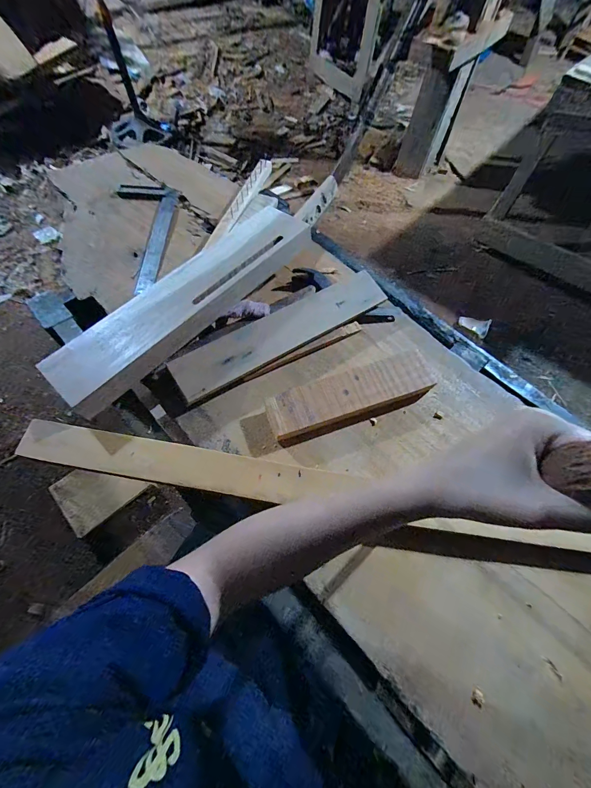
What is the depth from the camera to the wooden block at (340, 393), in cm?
47.6
